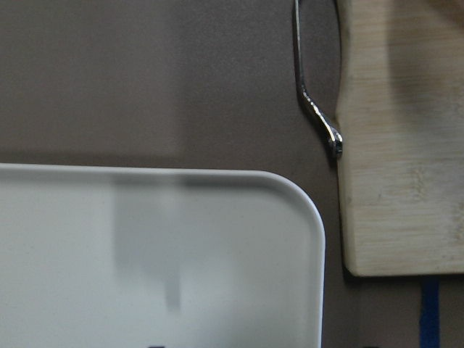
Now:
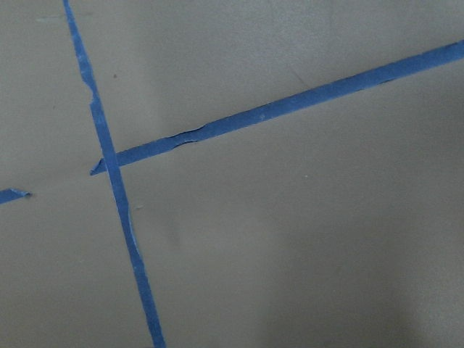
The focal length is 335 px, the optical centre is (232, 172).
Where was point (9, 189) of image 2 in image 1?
out of view
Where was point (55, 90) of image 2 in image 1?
out of view
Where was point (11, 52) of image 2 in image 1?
out of view
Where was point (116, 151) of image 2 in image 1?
out of view
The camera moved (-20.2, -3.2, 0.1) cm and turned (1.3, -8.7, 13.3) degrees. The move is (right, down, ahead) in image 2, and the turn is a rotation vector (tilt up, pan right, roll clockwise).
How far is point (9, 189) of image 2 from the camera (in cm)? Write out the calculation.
Match in image 1: out of view, so can't triangulate
Depth by eye ≈ 26.3 cm
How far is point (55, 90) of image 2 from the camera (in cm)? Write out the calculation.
Match in image 1: out of view, so can't triangulate
Depth by eye ≈ 25.1 cm
